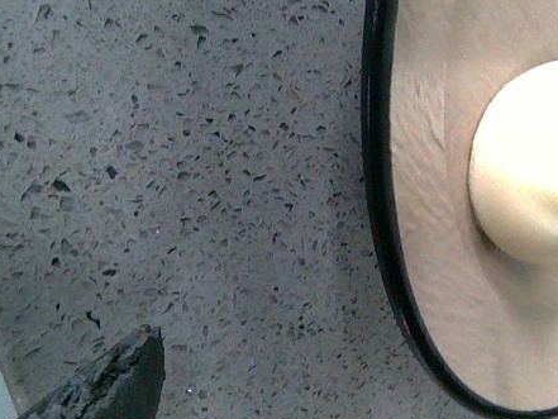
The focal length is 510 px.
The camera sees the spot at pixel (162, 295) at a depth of 0.13 metres.
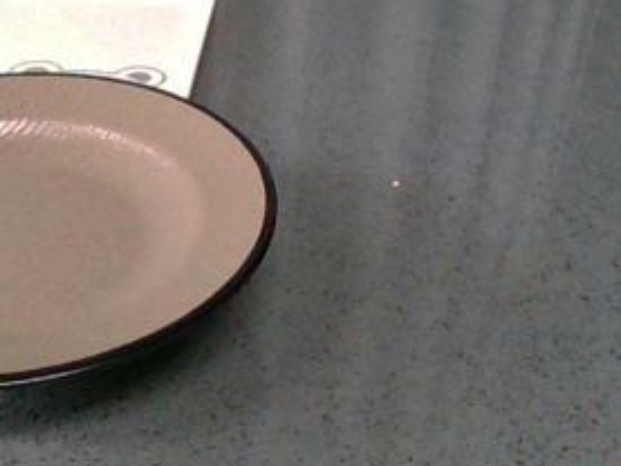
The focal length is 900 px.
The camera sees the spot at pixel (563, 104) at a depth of 0.57 metres.
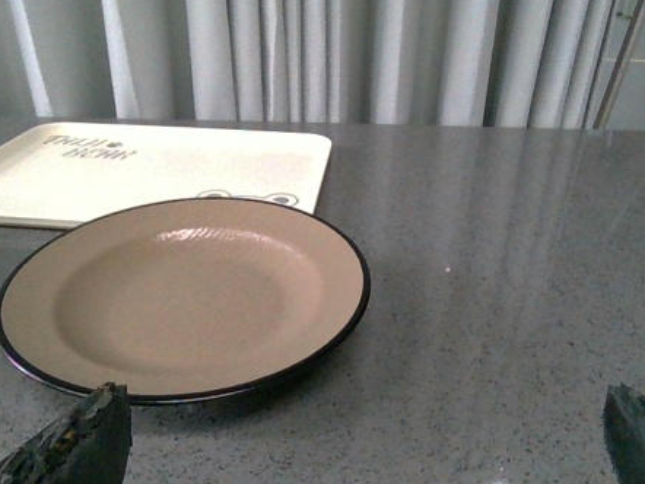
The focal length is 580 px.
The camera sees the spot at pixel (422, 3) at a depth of 0.75 metres.
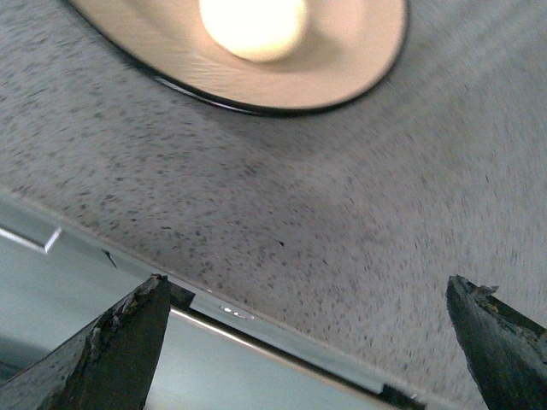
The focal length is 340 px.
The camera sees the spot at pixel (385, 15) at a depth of 0.22 metres.
